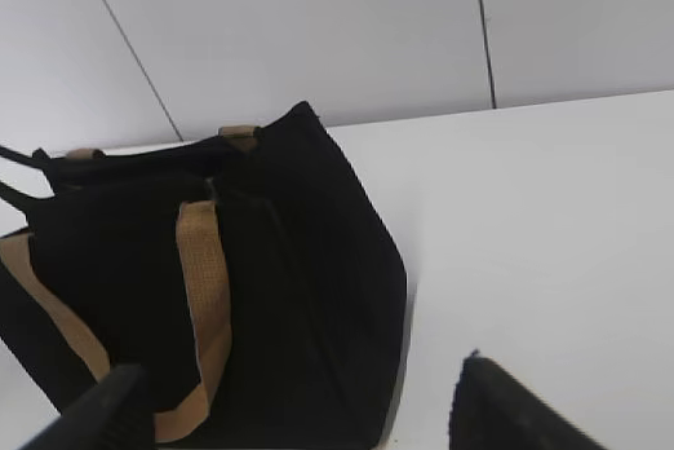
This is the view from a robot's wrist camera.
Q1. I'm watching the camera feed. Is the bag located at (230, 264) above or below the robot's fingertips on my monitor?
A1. The bag located at (230, 264) appears above the robot's fingertips in the picture.

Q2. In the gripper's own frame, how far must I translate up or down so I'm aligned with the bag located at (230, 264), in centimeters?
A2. Move 6.7 cm down.

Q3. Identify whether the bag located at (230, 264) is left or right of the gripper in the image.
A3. Left, no doubt.

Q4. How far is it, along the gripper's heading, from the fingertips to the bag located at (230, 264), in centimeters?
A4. About 23.1 cm along the axis.

